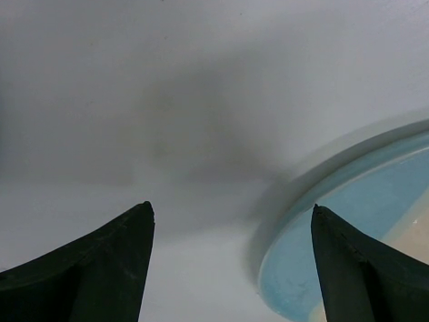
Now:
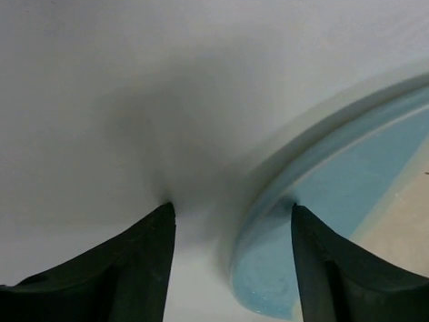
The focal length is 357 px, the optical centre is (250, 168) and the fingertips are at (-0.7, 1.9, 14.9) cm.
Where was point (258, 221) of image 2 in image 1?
[289, 229]
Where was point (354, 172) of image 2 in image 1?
[378, 192]
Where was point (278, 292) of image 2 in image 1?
[298, 296]
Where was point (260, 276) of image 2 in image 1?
[284, 280]
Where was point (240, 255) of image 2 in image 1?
[269, 257]
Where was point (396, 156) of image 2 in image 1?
[417, 183]
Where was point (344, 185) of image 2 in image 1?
[368, 203]
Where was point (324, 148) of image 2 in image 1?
[354, 169]
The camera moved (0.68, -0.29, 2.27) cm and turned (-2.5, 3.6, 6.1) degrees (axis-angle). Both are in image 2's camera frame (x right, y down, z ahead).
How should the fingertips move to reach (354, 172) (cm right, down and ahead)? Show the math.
Same point in image 1: (378, 192)
Lens distortion: small
Corrected for the turn = (378, 192) rotated by (2.5, -3.6, -6.1) degrees = (354, 164)
Parallax in y = 164 − 172 = -8 px, too small to triangulate
Estimated depth ≈ 14.2 cm
Right of the camera = (x − centre x) × depth ÷ focal length = (354 − 250) × 14.2 ÷ 357 = 4.1 cm
Down from the camera = (y − centre y) × depth ÷ focal length = (172 − 168) × 14.2 ÷ 357 = 0.2 cm
From the fingertips = (right, down, depth) − fingertips = (4.1, 0.2, 14.2) − (-0.7, 1.9, 14.9) = (4.8, -1.7, -0.7) cm
Is that point where the fingertips would close? maybe
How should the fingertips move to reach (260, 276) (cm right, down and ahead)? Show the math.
Same point in image 1: (284, 280)
Lens distortion: small
Corrected for the turn = (284, 280) rotated by (2.5, -3.6, -6.1) degrees = (272, 260)
Parallax in y = 260 − 276 = -16 px
Pixels from centre = 260 − 168 = 92 px
Depth = (focal length × move down − pixels from centre × move ahead) ÷ parallax = (357 × (-0.29) − 92 × 2.27) ÷ (-16) = (-103.53 − 208.84) ÷ (-16) = -312.37 ÷ (-16) = 19.5 cm
Right of the camera = (x − centre x) × depth ÷ focal length = (260 − 250) × 19.5 ÷ 357 = 0.5 cm
Down from the camera = (y − centre y) × depth ÷ focal length = (276 − 168) × 19.5 ÷ 357 = 5.9 cm
From the fingertips = (right, down, depth) − fingertips = (0.5, 5.9, 19.5) − (-0.7, 1.9, 14.9) = (1.2, 4.0, 4.6) cm
Is that point where the fingertips would close? no
